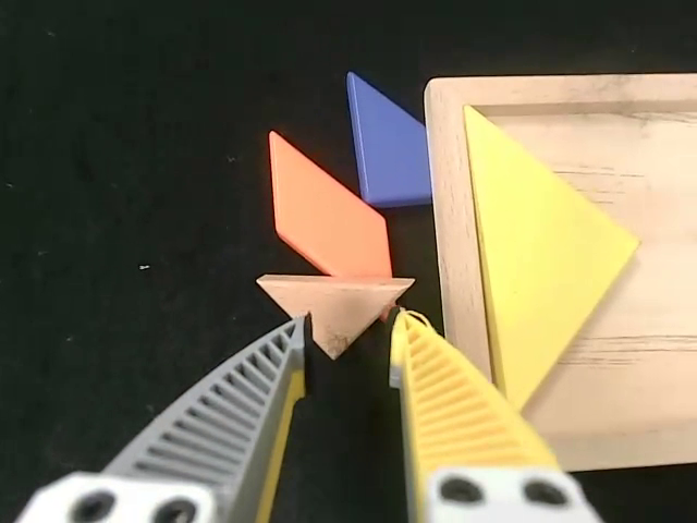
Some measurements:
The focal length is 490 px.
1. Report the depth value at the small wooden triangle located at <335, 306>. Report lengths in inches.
~5.8 inches
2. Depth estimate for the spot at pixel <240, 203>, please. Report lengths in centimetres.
~16.6 centimetres
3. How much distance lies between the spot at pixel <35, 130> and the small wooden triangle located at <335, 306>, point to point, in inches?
~4.8 inches
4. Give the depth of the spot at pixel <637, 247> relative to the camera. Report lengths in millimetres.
~152 millimetres
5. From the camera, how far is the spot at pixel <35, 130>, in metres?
~0.173 metres
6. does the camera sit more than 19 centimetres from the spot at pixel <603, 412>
Nope
